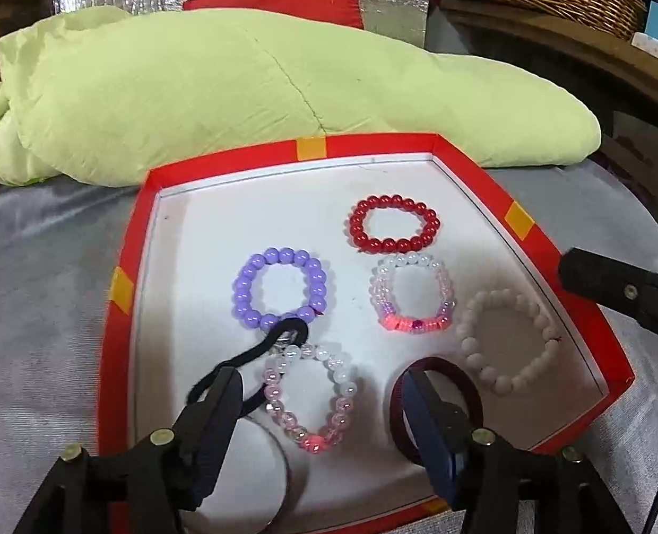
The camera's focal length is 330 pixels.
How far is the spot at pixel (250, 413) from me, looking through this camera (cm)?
roughly 13.5 centimeters
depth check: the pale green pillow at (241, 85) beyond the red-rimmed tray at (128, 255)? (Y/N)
Y
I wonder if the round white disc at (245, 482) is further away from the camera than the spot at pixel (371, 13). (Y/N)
N
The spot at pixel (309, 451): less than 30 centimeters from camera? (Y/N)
Y
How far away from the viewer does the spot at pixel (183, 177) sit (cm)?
roughly 24.9 centimeters
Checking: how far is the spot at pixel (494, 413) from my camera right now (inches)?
roughly 5.2 inches
